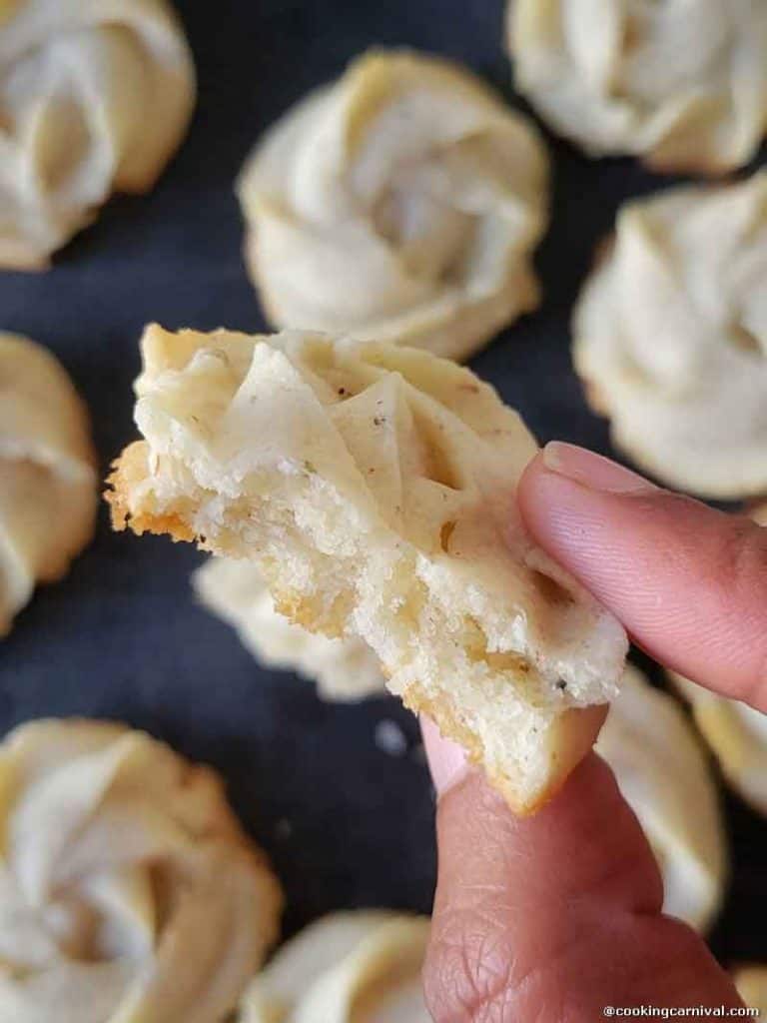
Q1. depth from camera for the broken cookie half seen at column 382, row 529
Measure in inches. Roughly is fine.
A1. 6

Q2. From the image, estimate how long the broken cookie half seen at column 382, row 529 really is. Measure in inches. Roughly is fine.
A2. 2

